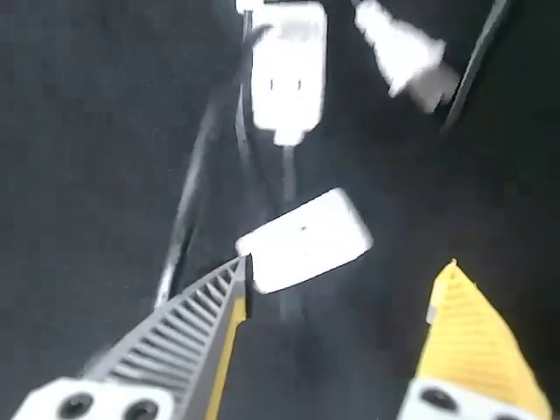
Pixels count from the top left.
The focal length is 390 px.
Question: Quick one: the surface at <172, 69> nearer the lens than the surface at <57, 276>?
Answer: yes

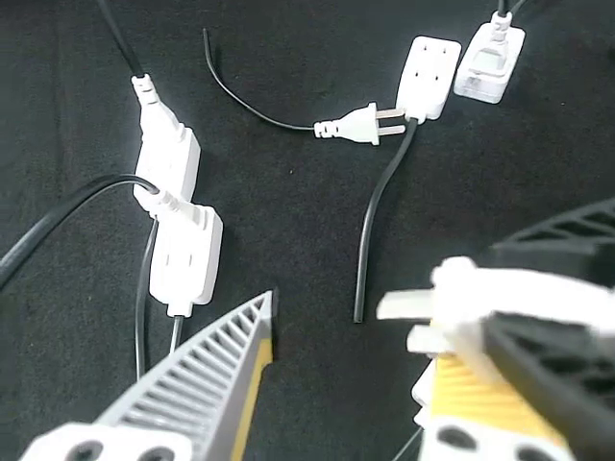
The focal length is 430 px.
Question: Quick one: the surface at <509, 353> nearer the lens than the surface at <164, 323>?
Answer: yes

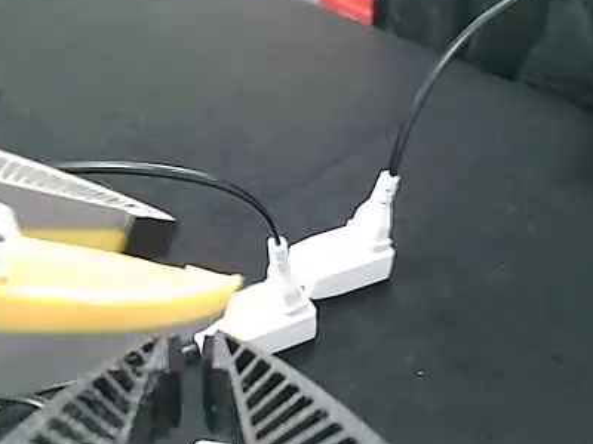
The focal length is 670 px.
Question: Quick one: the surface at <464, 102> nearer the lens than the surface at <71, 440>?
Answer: no

